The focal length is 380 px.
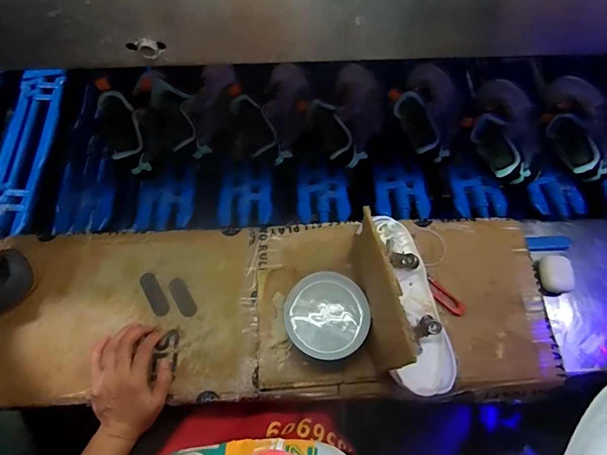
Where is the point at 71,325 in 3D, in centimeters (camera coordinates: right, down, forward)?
(-33.5, 14.2, 55.4)

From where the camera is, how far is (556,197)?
0.713 m

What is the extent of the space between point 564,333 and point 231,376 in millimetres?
479

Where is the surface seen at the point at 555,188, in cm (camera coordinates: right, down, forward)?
(47.4, -7.3, 72.3)

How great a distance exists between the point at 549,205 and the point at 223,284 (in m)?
0.605

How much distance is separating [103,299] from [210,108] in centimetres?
37.6

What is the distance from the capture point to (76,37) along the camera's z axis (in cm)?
32.9

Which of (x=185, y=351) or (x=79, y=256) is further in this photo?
(x=79, y=256)

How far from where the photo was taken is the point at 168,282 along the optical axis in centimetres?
57.7

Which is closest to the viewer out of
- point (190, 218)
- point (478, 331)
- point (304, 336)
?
point (304, 336)

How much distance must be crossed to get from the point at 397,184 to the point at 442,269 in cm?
18.7

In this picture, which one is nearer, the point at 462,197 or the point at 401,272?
the point at 401,272

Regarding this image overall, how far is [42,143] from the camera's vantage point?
0.765 meters

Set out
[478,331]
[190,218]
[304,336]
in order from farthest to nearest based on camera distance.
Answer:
[190,218], [478,331], [304,336]

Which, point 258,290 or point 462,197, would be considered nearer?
point 258,290

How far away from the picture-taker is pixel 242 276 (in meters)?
0.580

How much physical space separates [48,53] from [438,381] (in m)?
0.550

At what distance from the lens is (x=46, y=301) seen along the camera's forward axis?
0.569 metres

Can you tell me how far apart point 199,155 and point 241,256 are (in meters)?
0.211

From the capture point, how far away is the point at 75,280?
0.581 m

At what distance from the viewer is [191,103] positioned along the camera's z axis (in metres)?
0.686

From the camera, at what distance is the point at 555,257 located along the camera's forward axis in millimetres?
599

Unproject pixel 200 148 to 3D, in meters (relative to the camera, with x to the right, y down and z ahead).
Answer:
(-0.183, -0.140, 0.680)
